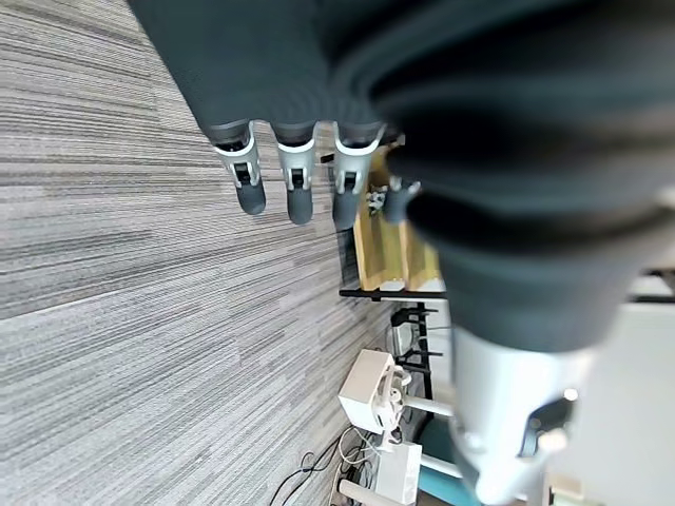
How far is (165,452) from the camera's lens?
26.95 inches

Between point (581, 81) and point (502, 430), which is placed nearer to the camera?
point (581, 81)

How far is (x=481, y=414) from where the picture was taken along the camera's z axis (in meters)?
0.091

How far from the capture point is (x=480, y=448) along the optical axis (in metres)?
0.104

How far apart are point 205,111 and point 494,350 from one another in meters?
0.092

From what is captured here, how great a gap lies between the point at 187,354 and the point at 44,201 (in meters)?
0.389

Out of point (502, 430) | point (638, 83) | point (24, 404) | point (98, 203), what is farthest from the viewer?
point (98, 203)

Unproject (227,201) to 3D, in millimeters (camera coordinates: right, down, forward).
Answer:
(-298, -179, 820)

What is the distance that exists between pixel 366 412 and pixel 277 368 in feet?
1.528

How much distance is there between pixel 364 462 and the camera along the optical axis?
1.435 metres

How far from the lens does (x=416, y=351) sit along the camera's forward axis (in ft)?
5.938

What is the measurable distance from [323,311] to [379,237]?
39.8cm

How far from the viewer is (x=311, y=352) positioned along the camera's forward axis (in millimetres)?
1121

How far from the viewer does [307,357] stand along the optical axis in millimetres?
1097

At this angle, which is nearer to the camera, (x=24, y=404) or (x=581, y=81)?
(x=581, y=81)

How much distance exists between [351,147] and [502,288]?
7.8 cm

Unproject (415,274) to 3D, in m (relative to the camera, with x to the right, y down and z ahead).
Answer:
(0.258, 0.007, 1.201)

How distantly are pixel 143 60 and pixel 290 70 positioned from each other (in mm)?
787

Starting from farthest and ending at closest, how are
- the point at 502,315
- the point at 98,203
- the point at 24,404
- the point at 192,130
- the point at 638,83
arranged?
the point at 192,130 → the point at 98,203 → the point at 24,404 → the point at 502,315 → the point at 638,83

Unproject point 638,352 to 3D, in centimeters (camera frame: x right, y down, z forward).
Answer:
(139.9, 38.1, 153.6)

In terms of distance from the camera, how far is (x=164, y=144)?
67.6 centimetres

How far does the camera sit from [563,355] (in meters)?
0.066

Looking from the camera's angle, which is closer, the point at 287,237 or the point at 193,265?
the point at 193,265
